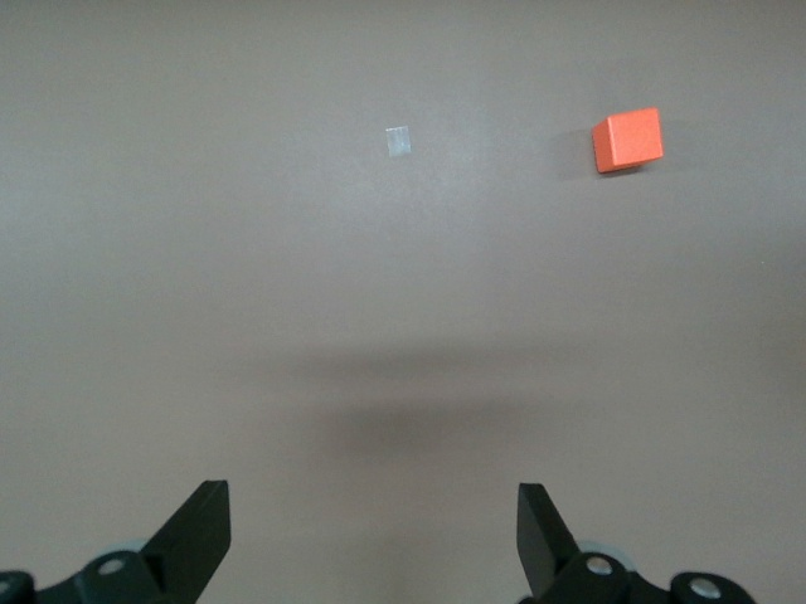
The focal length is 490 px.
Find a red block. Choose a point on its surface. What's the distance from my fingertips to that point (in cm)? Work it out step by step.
Where the fingertips would meet: at (376, 491), depth ~ 16.4 cm
Red block: at (627, 141), depth ~ 48.2 cm
Ahead = object depth - fingertip depth = 48.2 - 16.4 = 31.8 cm
Right of the fingertips ~ 23.0 cm
Down from the fingertips ~ -22.7 cm
Total distance = sqrt(ahead**2 + right**2 + down**2) = sqrt(31.8**2 + 23.0**2 + (-22.7)**2) = 45.3 cm
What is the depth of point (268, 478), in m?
0.58
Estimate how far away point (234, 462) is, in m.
0.58
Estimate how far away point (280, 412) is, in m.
0.57
